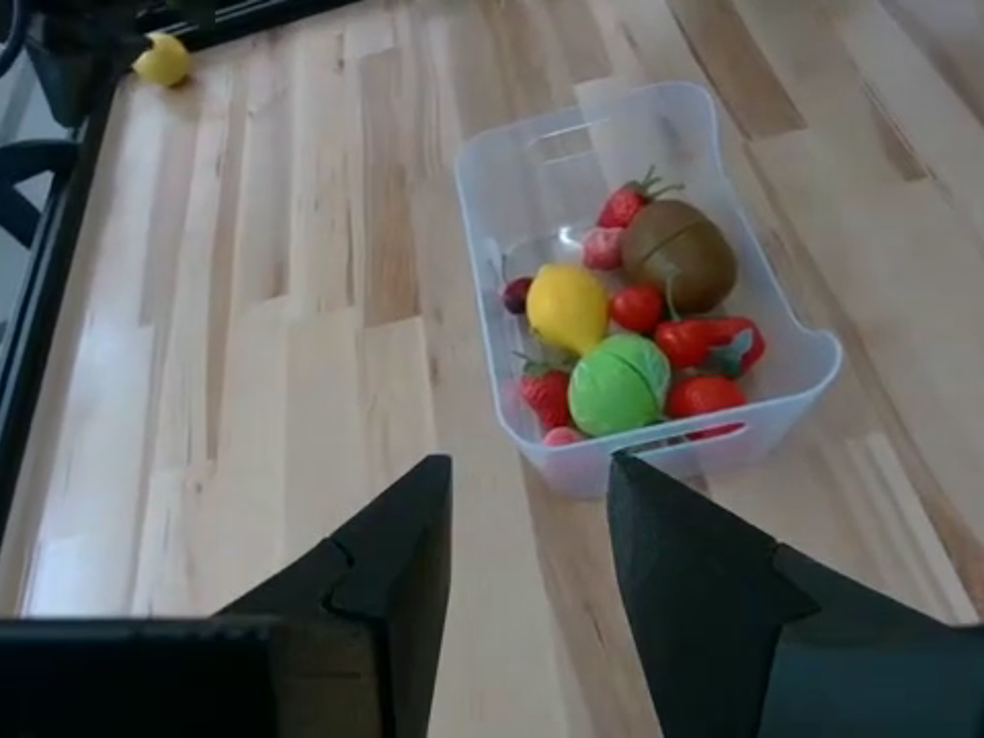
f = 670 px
The real-world width of the yellow toy lemon at pixel [566, 294] is close to 0.043 meters.
The yellow toy lemon at pixel [566, 294] lies at a distance from the produce at pixel [622, 372] of about 0.062 meters.
In camera coordinates, the produce at pixel [622, 372] has a depth of 0.303 meters.
